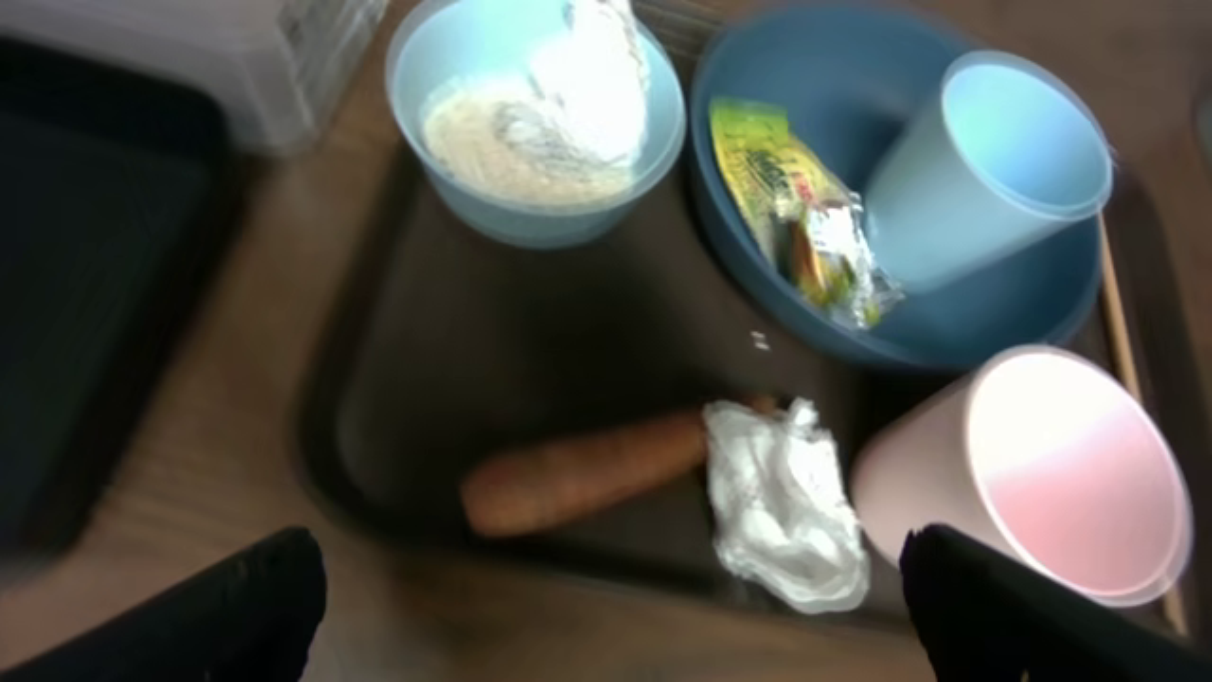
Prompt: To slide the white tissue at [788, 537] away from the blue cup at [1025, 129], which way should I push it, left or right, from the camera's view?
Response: Left

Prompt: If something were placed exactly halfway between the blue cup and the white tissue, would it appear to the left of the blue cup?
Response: Yes

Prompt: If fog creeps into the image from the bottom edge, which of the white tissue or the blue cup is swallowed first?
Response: The white tissue

